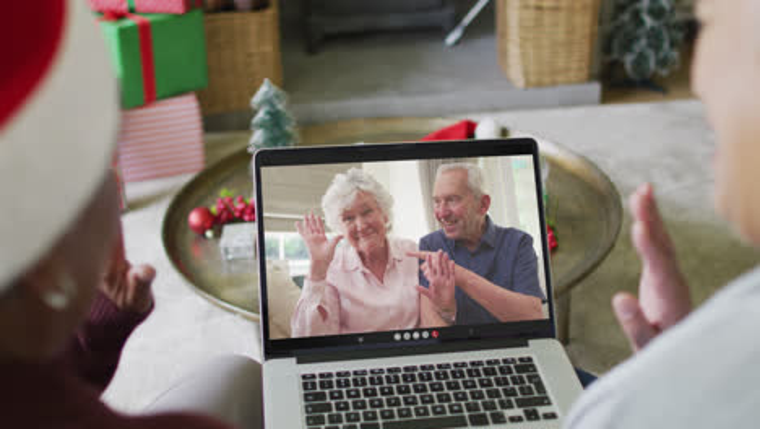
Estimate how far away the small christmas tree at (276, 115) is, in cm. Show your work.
Edge pixels: (269, 78), (269, 148)
Physical span ≈ 18.7 cm
Span in the image = 148 − 78 = 70 px
Focal length ≈ 720 px
Depth = focal length × physical span / span in the image = 720 × 18.7 / 70 = 192.3 cm
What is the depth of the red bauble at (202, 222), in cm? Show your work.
Edge pixels: (201, 206), (201, 235)
Physical span ≈ 7.0 cm
Span in the image = 235 − 206 = 29 px
Depth = focal length × physical span / span in the image = 720 × 7.0 / 29 = 173.8 cm
